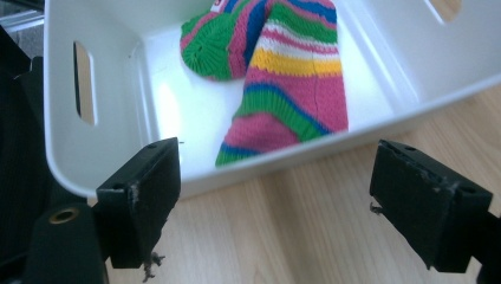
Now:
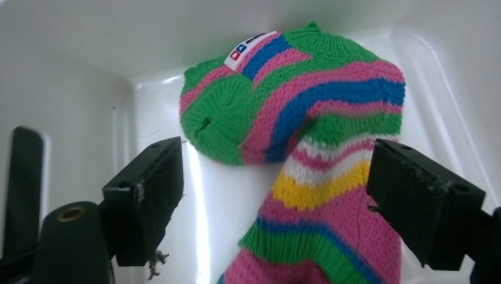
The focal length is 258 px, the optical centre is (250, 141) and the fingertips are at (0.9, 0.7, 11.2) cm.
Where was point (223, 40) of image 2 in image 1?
out of view
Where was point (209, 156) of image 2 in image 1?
[205, 73]
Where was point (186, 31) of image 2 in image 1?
out of view
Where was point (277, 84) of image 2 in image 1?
[246, 2]
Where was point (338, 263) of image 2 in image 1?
[304, 126]
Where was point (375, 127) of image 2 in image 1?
[317, 33]
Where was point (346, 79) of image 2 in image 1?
out of view
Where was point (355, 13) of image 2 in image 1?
out of view
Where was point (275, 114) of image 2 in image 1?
[247, 16]
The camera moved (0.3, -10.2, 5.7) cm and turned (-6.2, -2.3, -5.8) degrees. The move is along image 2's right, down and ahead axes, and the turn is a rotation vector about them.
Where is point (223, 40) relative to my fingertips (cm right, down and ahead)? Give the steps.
In image 1: out of view, so can't triangulate
Estimated depth ≈ 18.1 cm
Right of the camera = (x - centre x) * depth / focal length = (223 - 250) * 18.1 / 258 = -1.9 cm
Down from the camera = (y - centre y) * depth / focal length = (40 - 141) * 18.1 / 258 = -7.1 cm
Offset = (right, down, depth) - fingertips = (-1.9, -7.1, 18.1) - (0.9, 0.7, 11.2) = (-2.8, -7.8, 6.9) cm
If I closed now, would that point be between the fingertips? no
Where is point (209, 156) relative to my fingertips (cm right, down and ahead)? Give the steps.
In image 1: (205, 73)
Lens distortion: small
Without the rotation = (205, 73) rotated by (6.2, 2.3, 5.8) degrees = (223, 39)
Shift in y = 39 - 156 = -117 px
Pixels from centre = 39 - 141 = -102 px
Depth = (focal length * move down - pixels from centre * move ahead) / shift = (258 * (-10.2) - (-102) * 5.7) / (-117) = (-2631.6 - (-581.4)) / (-117) = -2050.2 / (-117) = 17.5 cm
Right of the camera = (x - centre x) * depth / focal length = (209 - 250) * 17.5 / 258 = -2.8 cm
Down from the camera = (y - centre y) * depth / focal length = (156 - 141) * 17.5 / 258 = 1.0 cm
Offset = (right, down, depth) - fingertips = (-2.8, 1.0, 17.5) - (0.9, 0.7, 11.2) = (-3.7, 0.3, 6.3) cm
If I closed now, would that point be between the fingertips? no
